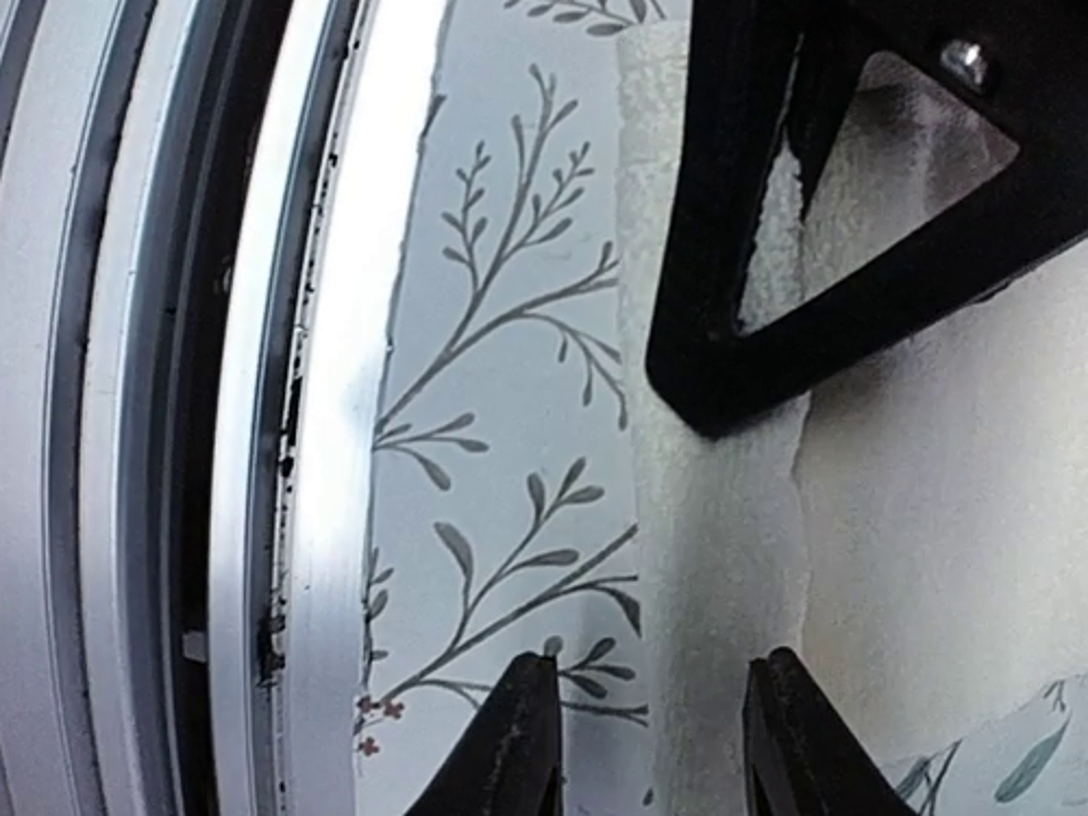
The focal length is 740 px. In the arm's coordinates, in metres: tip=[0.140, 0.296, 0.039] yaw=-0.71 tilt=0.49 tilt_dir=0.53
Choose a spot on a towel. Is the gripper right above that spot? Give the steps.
Towel: pixel (1086, 464)
Going straight down, the gripper lands at: (621, 597)
Error right in the image ~ 0.104 m
Error up in the image ~ 0.014 m
Image right, in the arm's axes = (cos(yaw), sin(yaw)) = (cos(-0.71), sin(-0.71)) = (0.758, -0.652)
Image up, in the arm's axes = (-sin(yaw), cos(yaw)) = (0.652, 0.758)
Move = error right * image right + error up * image up = 0.104 * (0.758, -0.652) + 0.014 * (0.652, 0.758) = (0.088, -0.057) m
New position = tip + move = (0.140, 0.296) + (0.088, -0.057) = (0.228, 0.239) m
Distance to move = sqrt(0.088**2 + (-0.057)**2) = 0.105 m
Lined up (within 0.02 m)? 0.105 >= 0.02, so no
